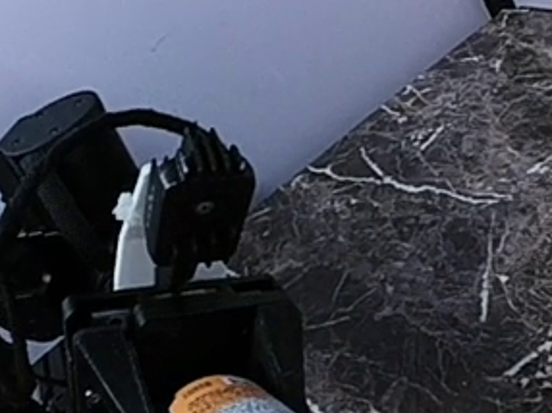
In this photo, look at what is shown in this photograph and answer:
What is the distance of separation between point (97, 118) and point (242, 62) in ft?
1.579

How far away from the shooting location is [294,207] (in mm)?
719

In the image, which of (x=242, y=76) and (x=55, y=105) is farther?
(x=242, y=76)

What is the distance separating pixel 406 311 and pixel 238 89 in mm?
378

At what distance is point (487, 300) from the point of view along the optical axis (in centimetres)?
46.7

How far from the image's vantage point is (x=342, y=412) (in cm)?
46.0

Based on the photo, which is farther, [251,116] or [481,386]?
[251,116]

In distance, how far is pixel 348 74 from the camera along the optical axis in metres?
0.825

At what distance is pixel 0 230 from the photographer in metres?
0.338

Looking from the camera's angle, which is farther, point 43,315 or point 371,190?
point 371,190

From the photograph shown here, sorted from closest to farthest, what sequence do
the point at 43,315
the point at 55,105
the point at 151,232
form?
the point at 151,232, the point at 55,105, the point at 43,315

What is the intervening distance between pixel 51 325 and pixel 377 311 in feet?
0.873

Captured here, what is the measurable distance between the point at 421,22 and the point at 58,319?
2.155 feet

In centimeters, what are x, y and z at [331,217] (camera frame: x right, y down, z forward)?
(5.6, 1.1, 66.7)

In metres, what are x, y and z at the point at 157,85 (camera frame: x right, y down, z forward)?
(-0.135, -0.137, 0.736)

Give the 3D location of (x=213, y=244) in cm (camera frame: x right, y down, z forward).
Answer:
(-2.4, 1.4, 25.5)

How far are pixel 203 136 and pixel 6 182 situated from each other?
147 mm

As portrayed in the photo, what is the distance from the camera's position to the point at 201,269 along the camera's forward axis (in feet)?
0.965

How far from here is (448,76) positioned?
764mm

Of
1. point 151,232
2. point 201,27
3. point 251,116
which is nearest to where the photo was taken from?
point 151,232

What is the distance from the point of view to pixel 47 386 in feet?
2.158

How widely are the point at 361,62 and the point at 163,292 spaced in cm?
60.9

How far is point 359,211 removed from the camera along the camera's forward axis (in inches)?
25.47
